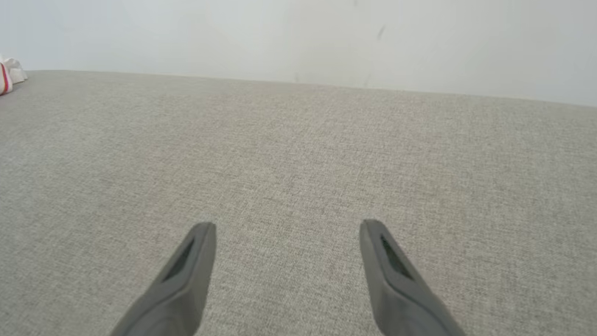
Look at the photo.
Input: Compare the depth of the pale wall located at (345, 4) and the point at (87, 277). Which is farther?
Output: The pale wall located at (345, 4).
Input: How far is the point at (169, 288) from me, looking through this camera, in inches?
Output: About 3.2 inches.
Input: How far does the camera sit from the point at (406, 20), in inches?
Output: About 18.0 inches.
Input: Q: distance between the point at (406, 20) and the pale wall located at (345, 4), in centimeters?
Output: About 7.8 centimeters.
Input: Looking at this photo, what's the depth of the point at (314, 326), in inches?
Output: About 5.3 inches.
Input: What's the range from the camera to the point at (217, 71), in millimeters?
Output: About 587 millimeters.
